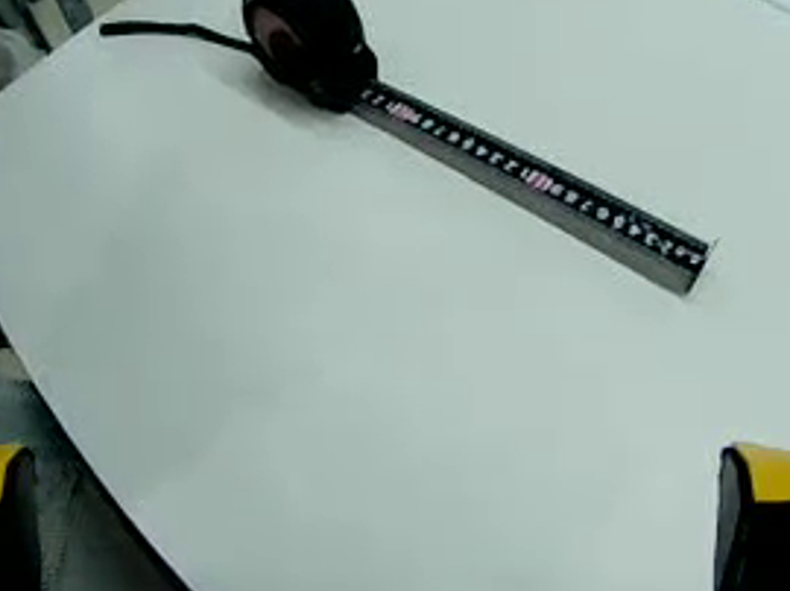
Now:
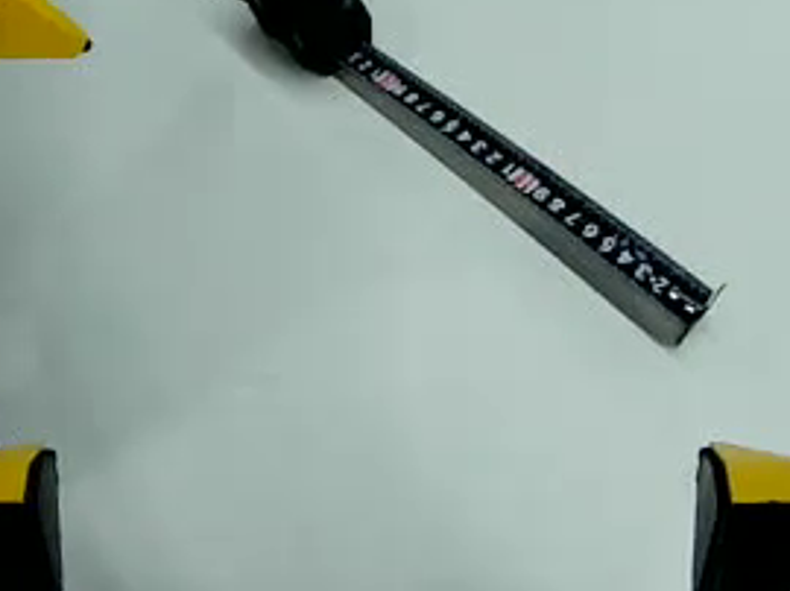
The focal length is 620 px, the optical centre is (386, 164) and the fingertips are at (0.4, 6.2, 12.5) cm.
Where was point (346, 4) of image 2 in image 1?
[357, 48]
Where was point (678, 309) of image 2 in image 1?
[685, 263]
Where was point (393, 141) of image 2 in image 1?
[414, 163]
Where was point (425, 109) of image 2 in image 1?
[442, 132]
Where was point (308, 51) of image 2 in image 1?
[327, 93]
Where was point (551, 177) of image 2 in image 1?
[562, 175]
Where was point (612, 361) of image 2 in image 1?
[626, 318]
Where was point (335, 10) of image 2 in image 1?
[349, 54]
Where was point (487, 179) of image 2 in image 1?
[507, 184]
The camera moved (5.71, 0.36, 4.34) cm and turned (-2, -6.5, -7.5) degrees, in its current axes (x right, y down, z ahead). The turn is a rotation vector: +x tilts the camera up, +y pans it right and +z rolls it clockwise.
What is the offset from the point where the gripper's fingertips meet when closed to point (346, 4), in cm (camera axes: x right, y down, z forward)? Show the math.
In image 1: (357, 48)
Lens distortion: small
Without the rotation = (357, 48) rotated by (2, 6.5, 7.5) degrees = (444, 27)
Shift in x = 444 - 346 = 98 px
Pixels from centre = 444 - 386 = 58 px
Depth = (focal length * move right - pixels from centre * move ahead) / shift = (620 * 5.71 - 58 * 4.34) / 98 = (3540.2 - 251.72) / 98 = 3288.48 / 98 = 33.6 cm
Right of the camera ≈ -2.2 cm
Down from the camera ≈ -8.9 cm
From the fingertips = (right, down, depth) - fingertips = (-2.2, -8.9, 33.6) - (0.4, 6.2, 12.5) = (-2.6, -15.1, 21.1) cm
If I closed now, would that point be between the fingertips? no
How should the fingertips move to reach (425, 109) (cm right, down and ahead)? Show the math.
In image 1: (442, 132)
Lens distortion: small
Without the rotation = (442, 132) rotated by (2, 6.5, 7.5) degrees = (519, 122)
Shift in x = 519 - 425 = 94 px
Pixels from centre = 519 - 386 = 133 px
Depth = (focal length * move right - pixels from centre * move ahead) / shift = (620 * 5.71 - 133 * 4.34) / 94 = (3540.2 - 577.22) / 94 = 2962.98 / 94 = 31.5 cm
Right of the camera = (x - centre x) * depth / focal length = (425 - 386) * 31.5 / 620 = 2.0 cm
Down from the camera = (y - centre y) * depth / focal length = (109 - 164) * 31.5 / 620 = -2.8 cm
From the fingertips = (right, down, depth) - fingertips = (2.0, -2.8, 31.5) - (0.4, 6.2, 12.5) = (1.6, -9.0, 19.0) cm
If I closed now, would that point be between the fingertips? no
